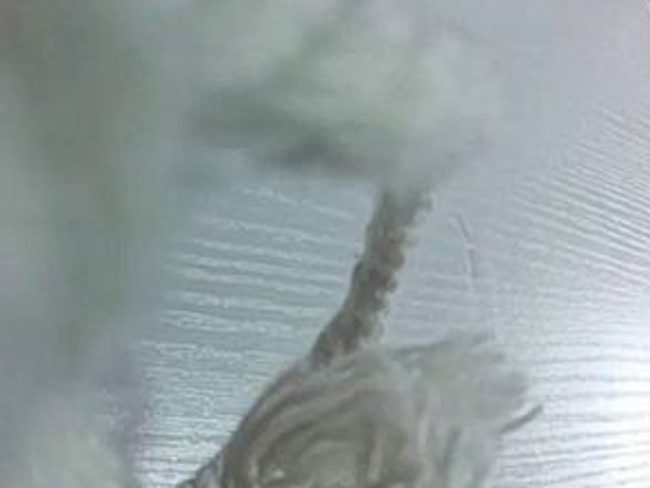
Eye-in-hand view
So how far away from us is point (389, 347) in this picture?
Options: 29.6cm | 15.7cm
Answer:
15.7cm
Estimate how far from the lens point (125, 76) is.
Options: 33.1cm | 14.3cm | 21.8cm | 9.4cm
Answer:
14.3cm
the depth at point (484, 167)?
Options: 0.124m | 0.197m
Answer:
0.197m
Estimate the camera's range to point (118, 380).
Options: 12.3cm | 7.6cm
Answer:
12.3cm
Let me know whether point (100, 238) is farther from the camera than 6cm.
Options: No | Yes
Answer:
Yes
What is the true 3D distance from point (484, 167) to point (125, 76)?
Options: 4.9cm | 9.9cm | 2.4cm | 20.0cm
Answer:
9.9cm
